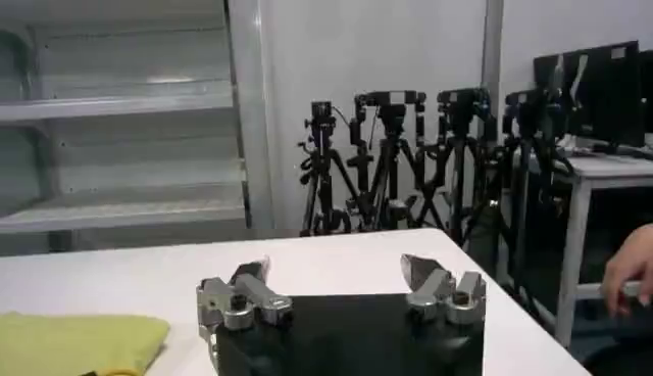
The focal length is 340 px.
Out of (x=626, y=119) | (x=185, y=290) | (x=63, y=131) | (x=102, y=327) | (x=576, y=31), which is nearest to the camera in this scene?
(x=102, y=327)

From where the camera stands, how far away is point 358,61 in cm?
161.9

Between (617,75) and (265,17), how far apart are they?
55.59 inches

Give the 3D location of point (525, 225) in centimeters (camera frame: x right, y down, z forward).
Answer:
(74.0, 11.6, 127.2)

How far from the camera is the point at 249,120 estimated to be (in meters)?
1.122

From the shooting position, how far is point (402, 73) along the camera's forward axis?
1.645 m

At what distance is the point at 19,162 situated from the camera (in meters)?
1.344

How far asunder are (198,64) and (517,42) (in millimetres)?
1503

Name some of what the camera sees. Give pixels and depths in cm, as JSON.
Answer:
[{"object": "T-shirt", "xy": [77, 341], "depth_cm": 39.6}]

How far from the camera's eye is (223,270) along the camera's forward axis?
1.874ft

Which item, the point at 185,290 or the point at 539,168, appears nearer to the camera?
the point at 185,290

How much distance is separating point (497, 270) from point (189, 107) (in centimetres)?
158.2

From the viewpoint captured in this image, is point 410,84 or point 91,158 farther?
point 410,84

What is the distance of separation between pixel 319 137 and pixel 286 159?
1.899 ft

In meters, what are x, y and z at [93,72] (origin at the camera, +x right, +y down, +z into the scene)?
(-0.994, -0.512, 1.399)

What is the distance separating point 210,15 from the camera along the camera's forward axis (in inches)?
52.35

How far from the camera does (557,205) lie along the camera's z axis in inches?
45.21

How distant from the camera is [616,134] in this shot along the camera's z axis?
1257mm
